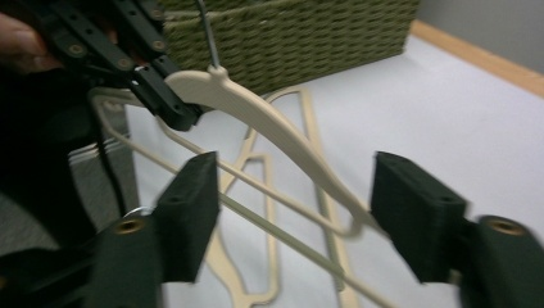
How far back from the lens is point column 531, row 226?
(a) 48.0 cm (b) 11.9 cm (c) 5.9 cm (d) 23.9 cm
(d) 23.9 cm
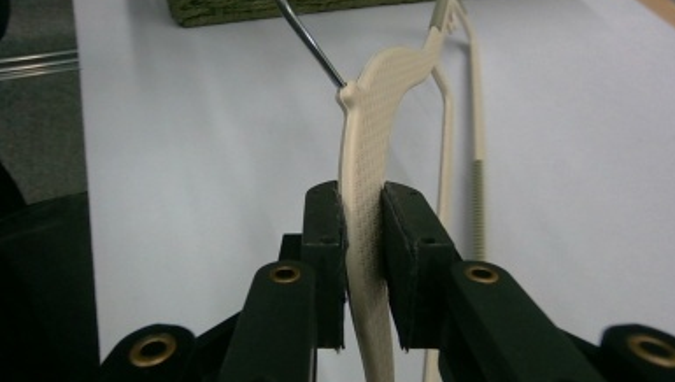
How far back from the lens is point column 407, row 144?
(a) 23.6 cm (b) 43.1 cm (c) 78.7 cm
(a) 23.6 cm
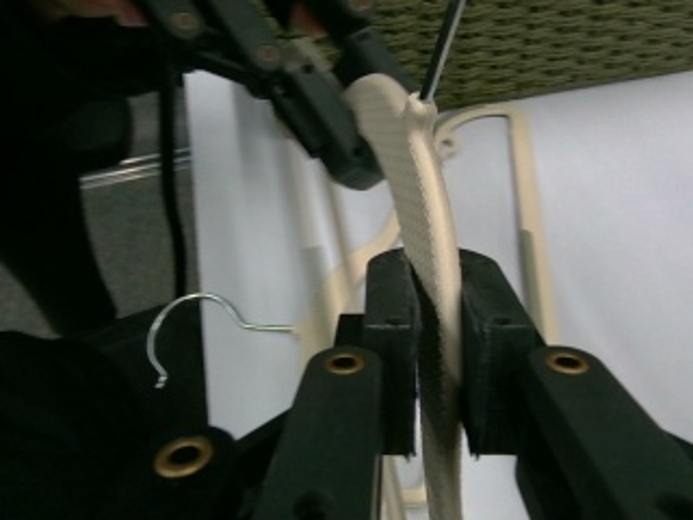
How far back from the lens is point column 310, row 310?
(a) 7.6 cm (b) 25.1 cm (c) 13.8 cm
(b) 25.1 cm
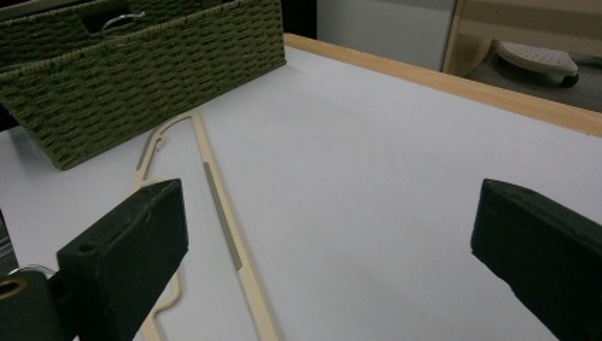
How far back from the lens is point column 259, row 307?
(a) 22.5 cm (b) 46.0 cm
(a) 22.5 cm
